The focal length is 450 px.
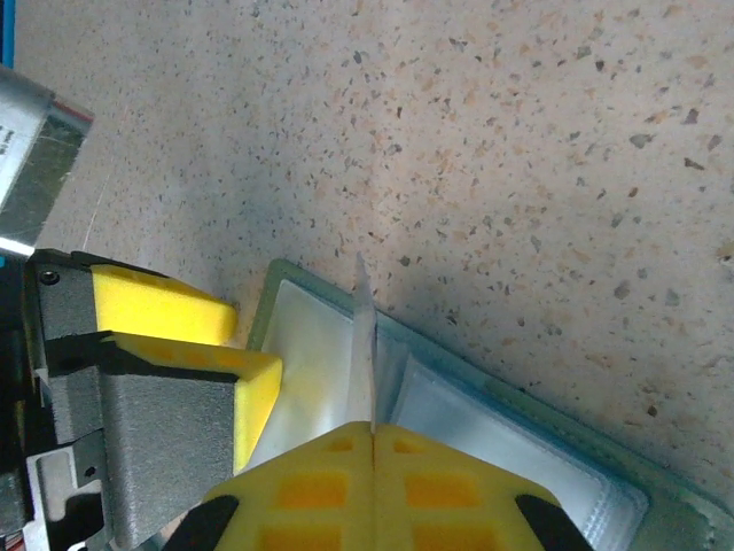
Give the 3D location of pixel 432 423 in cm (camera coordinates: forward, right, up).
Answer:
(13.4, 1.9, -4.3)

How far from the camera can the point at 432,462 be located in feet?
0.239

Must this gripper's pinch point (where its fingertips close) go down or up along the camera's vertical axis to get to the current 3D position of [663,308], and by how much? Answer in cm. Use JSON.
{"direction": "up", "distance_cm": 2.8}

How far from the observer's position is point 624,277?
0.103 meters

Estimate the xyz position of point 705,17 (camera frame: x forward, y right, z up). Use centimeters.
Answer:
(9.3, 7.0, 5.5)

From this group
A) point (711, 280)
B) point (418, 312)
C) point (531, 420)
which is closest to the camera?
point (711, 280)

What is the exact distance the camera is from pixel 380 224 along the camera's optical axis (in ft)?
0.496

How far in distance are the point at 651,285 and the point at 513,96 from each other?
60 millimetres

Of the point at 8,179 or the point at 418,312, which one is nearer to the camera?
the point at 8,179

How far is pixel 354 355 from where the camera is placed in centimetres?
15.5

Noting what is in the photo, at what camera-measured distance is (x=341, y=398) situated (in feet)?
0.521

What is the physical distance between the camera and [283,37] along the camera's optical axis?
0.184 metres

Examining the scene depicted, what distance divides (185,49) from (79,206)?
18.2 cm

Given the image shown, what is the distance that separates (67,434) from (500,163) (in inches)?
5.23

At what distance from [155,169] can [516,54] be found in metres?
0.217

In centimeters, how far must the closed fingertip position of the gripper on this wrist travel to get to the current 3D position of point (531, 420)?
4.8

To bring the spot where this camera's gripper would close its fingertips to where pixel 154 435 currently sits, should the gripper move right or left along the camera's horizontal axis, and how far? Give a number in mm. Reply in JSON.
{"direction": "left", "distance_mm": 60}

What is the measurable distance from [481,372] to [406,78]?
9.4 centimetres

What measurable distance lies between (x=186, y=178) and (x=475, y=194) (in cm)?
17.0

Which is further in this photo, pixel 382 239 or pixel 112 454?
pixel 382 239

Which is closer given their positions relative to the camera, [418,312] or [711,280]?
[711,280]

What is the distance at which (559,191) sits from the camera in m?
0.113

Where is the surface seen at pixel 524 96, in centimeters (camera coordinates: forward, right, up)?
(11.8, 4.1, 4.8)

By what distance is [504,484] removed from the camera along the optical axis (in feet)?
0.215

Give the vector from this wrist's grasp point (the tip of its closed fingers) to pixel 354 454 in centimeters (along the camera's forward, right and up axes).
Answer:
(-1.6, -0.4, 0.5)

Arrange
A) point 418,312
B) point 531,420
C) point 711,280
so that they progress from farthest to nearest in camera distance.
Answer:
point 418,312 > point 531,420 > point 711,280

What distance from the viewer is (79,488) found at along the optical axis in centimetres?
11.8
